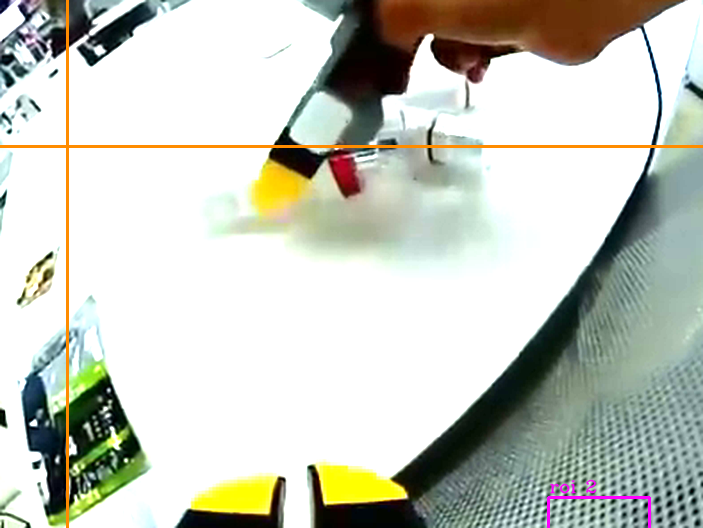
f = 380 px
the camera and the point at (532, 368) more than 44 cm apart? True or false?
false
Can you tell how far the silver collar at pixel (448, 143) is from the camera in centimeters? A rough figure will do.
25 cm
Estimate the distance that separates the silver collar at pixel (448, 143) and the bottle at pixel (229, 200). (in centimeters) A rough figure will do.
17 cm
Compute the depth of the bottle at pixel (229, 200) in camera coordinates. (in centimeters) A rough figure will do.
28 cm
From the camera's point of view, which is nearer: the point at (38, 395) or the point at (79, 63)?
the point at (38, 395)
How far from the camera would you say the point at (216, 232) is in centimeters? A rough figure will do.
26 cm
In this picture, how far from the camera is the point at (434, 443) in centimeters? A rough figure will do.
16 cm
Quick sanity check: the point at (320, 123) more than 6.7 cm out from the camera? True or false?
true
